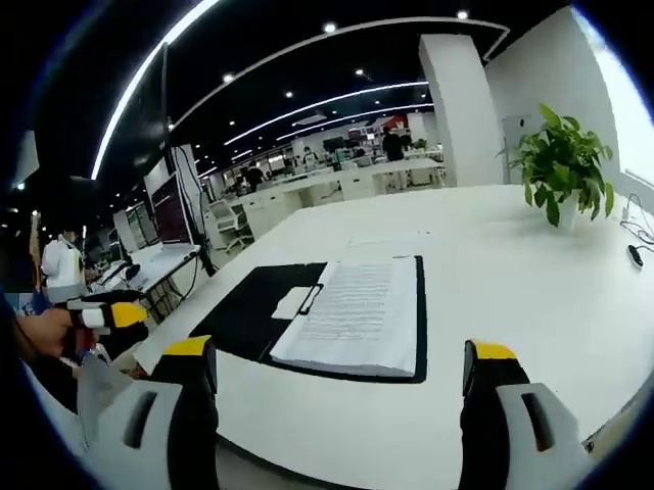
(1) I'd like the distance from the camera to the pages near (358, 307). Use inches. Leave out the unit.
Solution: 14.2
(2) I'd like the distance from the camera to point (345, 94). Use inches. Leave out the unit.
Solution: 165.2
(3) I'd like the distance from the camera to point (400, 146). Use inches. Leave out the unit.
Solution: 157.9
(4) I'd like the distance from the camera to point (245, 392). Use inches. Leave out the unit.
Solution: 9.8
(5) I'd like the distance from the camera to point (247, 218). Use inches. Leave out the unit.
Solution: 116.6
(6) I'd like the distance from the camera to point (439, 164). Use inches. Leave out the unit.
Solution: 84.9
